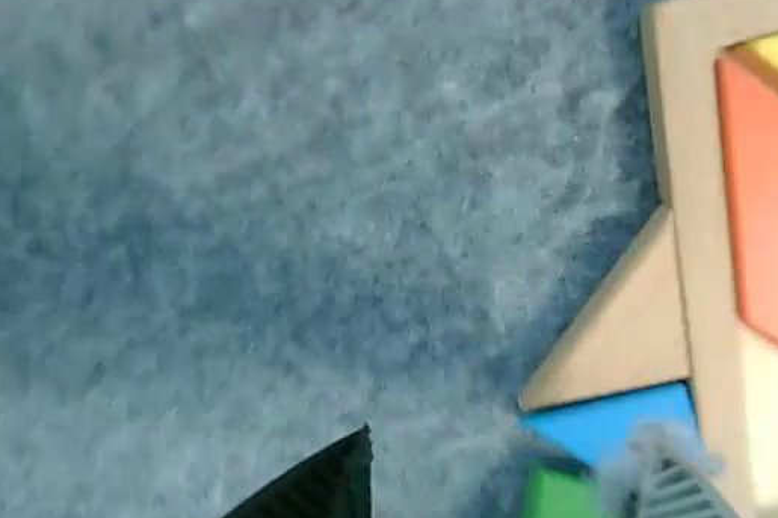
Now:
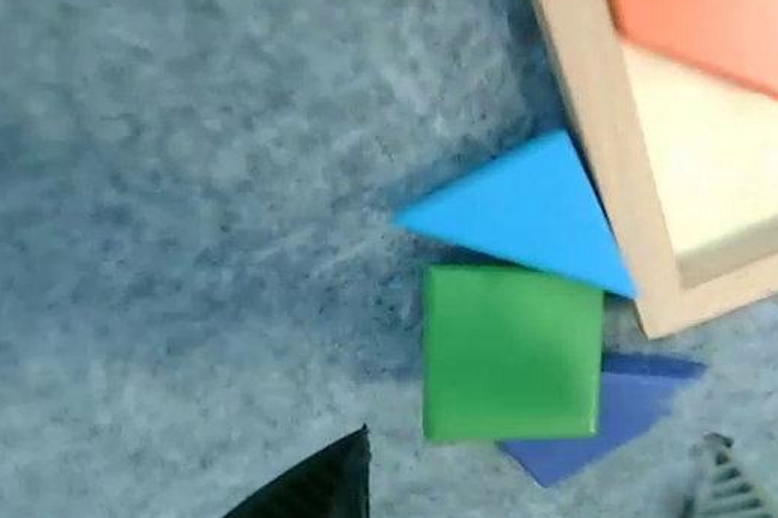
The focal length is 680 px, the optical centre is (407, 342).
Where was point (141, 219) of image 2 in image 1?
[306, 375]
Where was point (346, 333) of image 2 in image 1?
[446, 510]
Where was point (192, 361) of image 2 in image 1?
hidden
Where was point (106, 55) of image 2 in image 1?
[330, 248]
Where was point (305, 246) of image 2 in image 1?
[434, 427]
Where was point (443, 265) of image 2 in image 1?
[553, 470]
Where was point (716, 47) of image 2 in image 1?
out of view
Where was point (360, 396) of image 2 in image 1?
out of view
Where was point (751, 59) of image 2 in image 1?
out of view
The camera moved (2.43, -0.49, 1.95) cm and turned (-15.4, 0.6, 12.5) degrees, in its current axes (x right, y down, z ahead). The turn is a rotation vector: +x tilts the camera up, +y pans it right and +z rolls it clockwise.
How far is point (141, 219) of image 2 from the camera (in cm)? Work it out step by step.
In image 1: (306, 375)
Lens distortion: small
With the camera's turn undone = (306, 375) rotated by (15.4, -0.6, -12.5) degrees = (286, 214)
Parallax in x = 286 - 141 = 145 px
Pixels from centre = 286 - 407 = -121 px
Depth = (focal length × move right - pixels from centre × move ahead) / parallax = (680 × 2.43 - (-121) × 1.95) / 145 = (1652.4 - (-235.95)) / 145 = 1888.35 / 145 = 13.0 cm
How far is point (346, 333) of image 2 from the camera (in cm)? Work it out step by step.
In image 1: (446, 510)
Lens distortion: small
With the camera's turn undone = (446, 510) rotated by (15.4, -0.6, -12.5) degrees = (453, 314)
Parallax in x = 453 - 346 = 107 px
Pixels from centre = 453 - 407 = 46 px
Depth = (focal length × move right - pixels from centre × move ahead) / parallax = (680 × 2.43 - 46 × 1.95) / 107 = (1652.4 - 89.7) / 107 = 1562.7 / 107 = 14.6 cm
